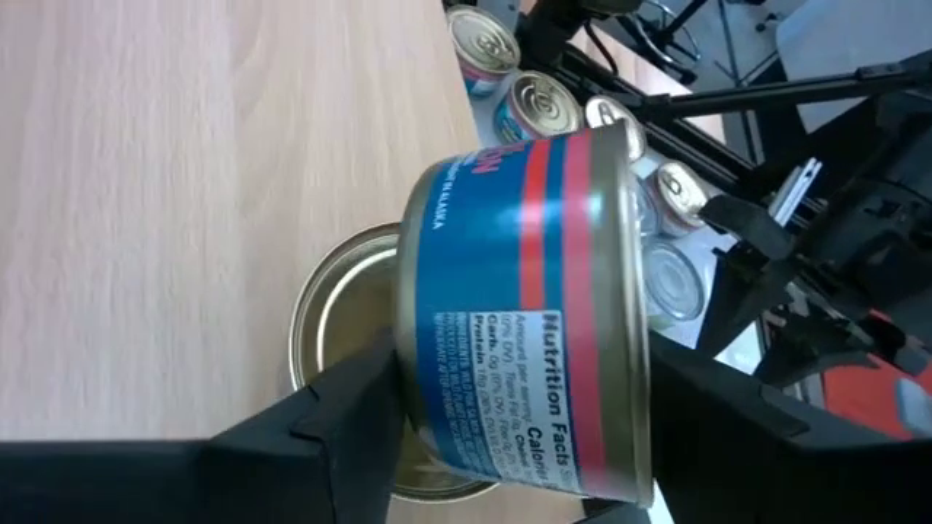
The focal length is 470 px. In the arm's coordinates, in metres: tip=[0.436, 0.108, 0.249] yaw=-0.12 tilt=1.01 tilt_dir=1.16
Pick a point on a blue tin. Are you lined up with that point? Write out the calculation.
Blue tin: at (532, 307)
Going straight down, the gripper lands at: (514, 349)
Gap right in the picture ≈ -0.013 m (as if seen from straight overhead; perspective puts the point's pixel right of the landing spot)
Gap up in the picture ≈ -0.008 m (as if seen from straight overhead; perspective puts the point's pixel above the landing spot)
Picture right, in the arm's axes = (cos(yaw), sin(yaw)) = (cos(-0.12), sin(-0.12)) = (0.993, -0.120)
Picture up, in the arm's axes = (-sin(yaw), cos(yaw)) = (0.120, 0.993)
Move = gap right × picture right + gap up × picture up = -0.013 × (0.993, -0.120) + (-0.008) × (0.120, 0.993) = (-0.014, -0.006) m
New position = tip + move = (0.436, 0.108) + (-0.014, -0.006) = (0.422, 0.102) m
Distance to move = √((-0.014)² + (-0.006)²) = 0.015 m
Lined up (within 0.02 m)? 0.015 < 0.02, so yes
